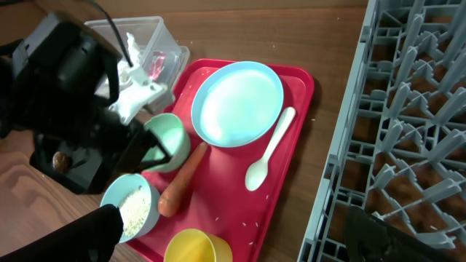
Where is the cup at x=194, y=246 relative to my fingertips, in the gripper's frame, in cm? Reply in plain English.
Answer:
Move 5.2 cm left, 22.0 cm down and 16.6 cm forward.
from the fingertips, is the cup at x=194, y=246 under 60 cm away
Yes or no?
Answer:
yes
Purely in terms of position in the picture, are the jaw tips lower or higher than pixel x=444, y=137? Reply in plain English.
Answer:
The jaw tips are lower in the picture.
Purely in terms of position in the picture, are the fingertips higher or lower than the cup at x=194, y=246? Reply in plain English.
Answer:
The fingertips are higher in the picture.
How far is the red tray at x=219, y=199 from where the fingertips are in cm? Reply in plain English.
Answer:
Something like 31.4 cm.
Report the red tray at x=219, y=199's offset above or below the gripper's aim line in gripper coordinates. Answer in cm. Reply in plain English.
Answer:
It's 19.9 cm down in the gripper's frame.
